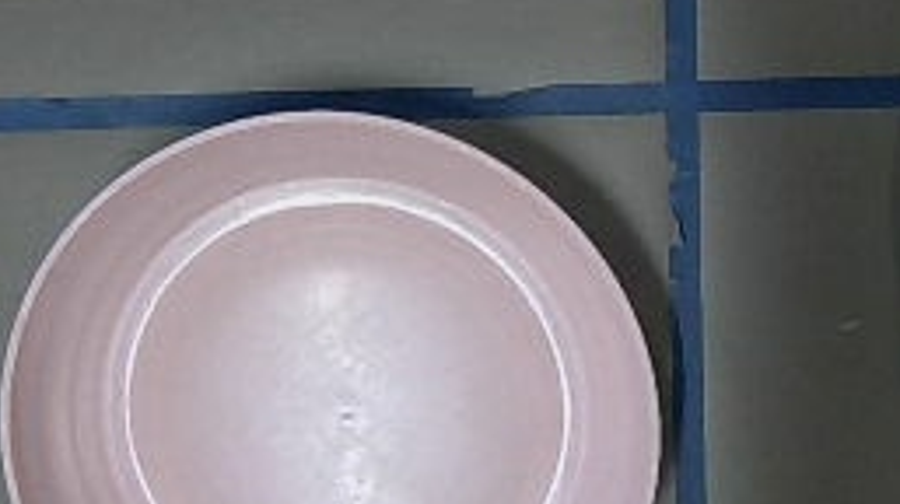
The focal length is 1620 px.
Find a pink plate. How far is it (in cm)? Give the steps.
Position in the image: (330, 411)
Edge pixels: (1, 428), (656, 428)
Span in the image = 656 - 1 = 655 px
Physical span ≈ 20.5 cm
Distance from the camera = focal length × physical span / span in the image = 1620 × 20.5 / 655 = 50.7 cm
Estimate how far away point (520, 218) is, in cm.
50.0
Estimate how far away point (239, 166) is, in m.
0.495
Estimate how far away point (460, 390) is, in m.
0.515
